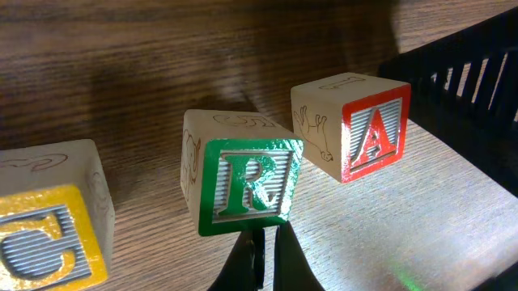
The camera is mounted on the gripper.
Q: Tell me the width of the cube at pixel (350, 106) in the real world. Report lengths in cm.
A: 4.1 centimeters
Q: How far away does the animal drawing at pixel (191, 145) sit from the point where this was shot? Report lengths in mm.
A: 81 millimeters
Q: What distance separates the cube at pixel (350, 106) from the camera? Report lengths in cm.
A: 8.2 centimeters
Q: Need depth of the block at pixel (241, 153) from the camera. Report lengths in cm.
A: 7.2 centimeters
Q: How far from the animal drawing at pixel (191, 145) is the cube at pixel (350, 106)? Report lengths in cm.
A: 5.1 centimeters
